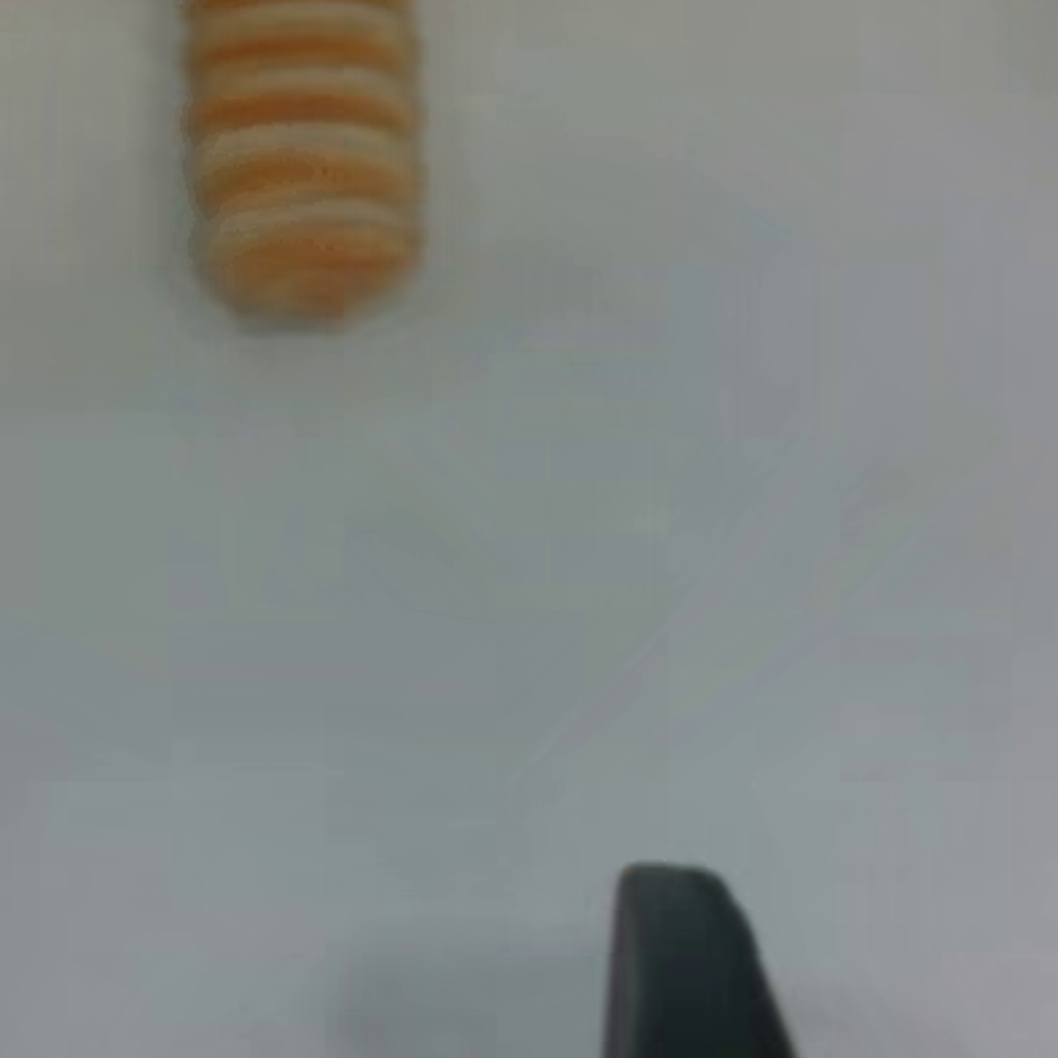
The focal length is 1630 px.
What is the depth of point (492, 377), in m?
0.45
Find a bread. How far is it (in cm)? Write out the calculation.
Location: (302, 114)
Opposite edges: (183, 127), (422, 119)
Size in the image = √((422 - 183)² + (127 - 119)²) = 239 px
Real size ≈ 6.4 cm
Depth = focal length · real size / size in the image = 1630 · 6.4 / 239 = 43.6 cm
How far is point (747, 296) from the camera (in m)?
0.46
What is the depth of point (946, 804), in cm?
43.0
